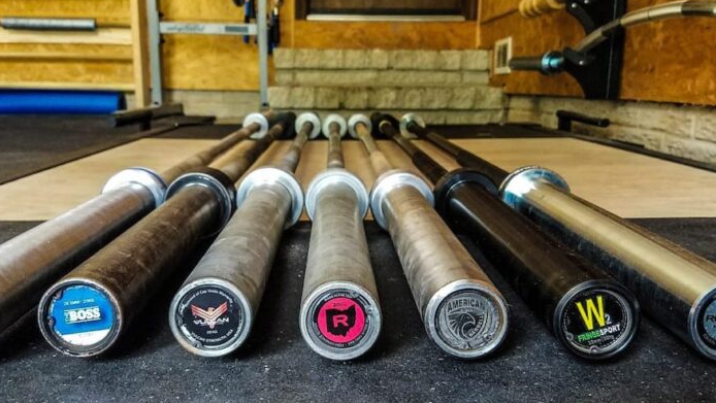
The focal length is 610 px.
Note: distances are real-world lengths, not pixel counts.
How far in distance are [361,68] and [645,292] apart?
389 centimetres

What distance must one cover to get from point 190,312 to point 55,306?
0.47ft

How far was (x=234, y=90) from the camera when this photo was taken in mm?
5088

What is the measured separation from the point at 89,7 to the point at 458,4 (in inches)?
120

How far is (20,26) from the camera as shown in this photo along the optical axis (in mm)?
4787

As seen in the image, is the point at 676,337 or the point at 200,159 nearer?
the point at 676,337

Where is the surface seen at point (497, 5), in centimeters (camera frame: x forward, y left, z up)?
(437, -99, 139)

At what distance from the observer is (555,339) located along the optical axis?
2.46 feet

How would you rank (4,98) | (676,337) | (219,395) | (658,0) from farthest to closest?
(4,98), (658,0), (676,337), (219,395)

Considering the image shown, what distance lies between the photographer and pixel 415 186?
1.15 metres

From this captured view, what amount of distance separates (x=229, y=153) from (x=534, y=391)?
5.33 feet

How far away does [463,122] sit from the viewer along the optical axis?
13.9 ft

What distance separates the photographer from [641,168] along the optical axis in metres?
2.02

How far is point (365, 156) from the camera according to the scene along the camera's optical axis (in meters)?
2.45

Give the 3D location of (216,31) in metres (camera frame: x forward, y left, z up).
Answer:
(4.60, 1.08, 1.29)

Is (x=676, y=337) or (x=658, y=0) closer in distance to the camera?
(x=676, y=337)

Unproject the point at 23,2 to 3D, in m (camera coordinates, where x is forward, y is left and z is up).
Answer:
(5.00, 2.81, 1.67)

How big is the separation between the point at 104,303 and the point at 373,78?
3.96 meters

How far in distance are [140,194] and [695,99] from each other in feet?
6.38

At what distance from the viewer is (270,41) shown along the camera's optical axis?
4763 millimetres

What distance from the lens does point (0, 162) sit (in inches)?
86.2

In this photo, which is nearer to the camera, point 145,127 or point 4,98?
point 145,127

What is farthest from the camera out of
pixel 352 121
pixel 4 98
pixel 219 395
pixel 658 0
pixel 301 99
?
pixel 4 98
